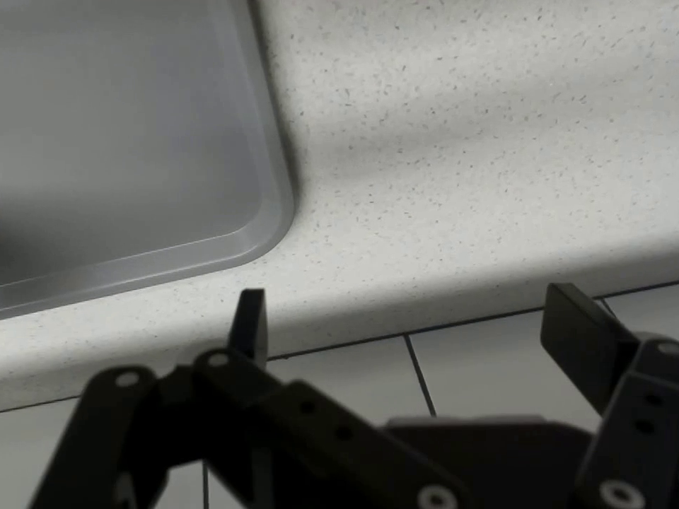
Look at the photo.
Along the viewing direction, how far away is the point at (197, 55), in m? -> Depth: 0.270 m.
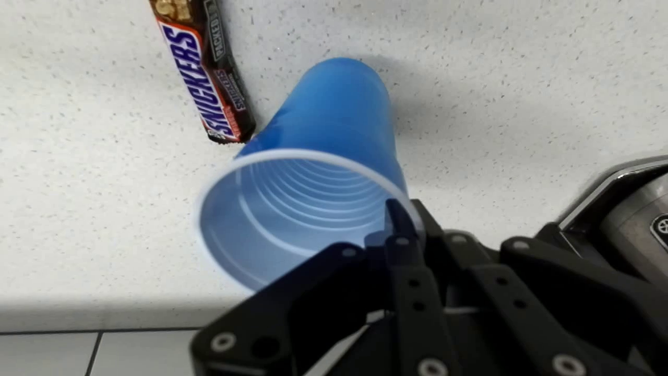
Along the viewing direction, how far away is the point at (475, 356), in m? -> Depth: 0.082 m.
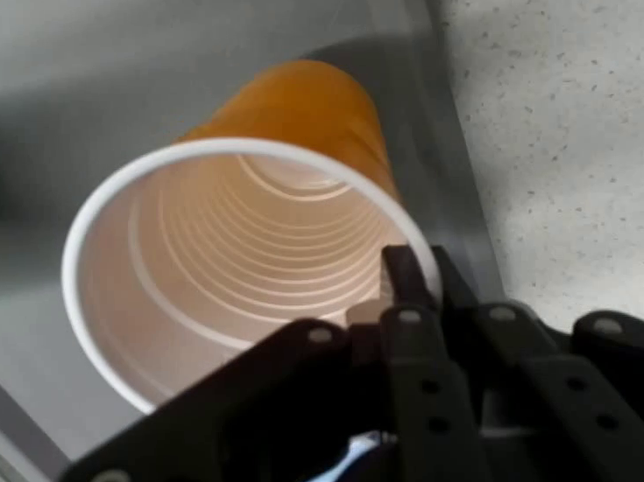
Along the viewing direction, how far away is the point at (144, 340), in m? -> Depth: 0.179 m.
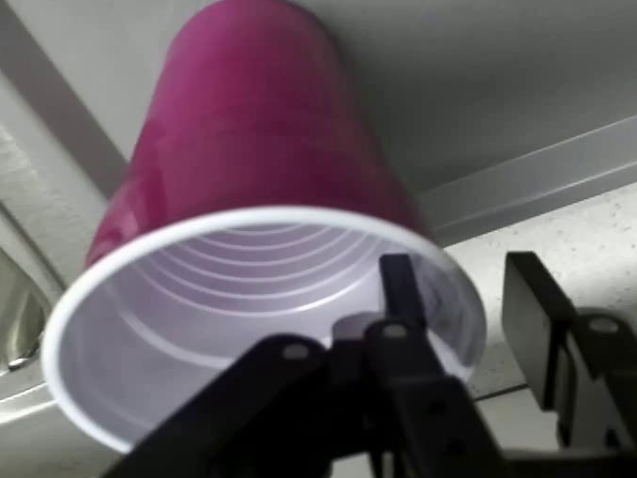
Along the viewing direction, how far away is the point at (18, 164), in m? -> Depth: 0.244 m.
